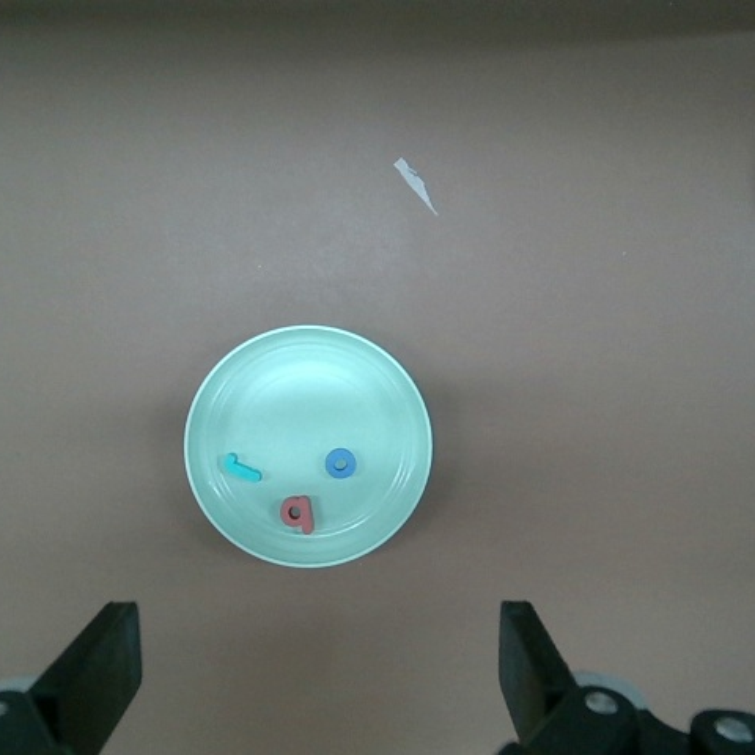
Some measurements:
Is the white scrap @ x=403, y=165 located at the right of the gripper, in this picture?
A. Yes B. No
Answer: A
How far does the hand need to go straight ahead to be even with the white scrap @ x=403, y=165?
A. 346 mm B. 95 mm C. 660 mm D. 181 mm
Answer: A
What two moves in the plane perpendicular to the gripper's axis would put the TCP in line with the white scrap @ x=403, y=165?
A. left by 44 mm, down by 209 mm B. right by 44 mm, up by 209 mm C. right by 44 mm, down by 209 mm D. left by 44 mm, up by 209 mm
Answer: B
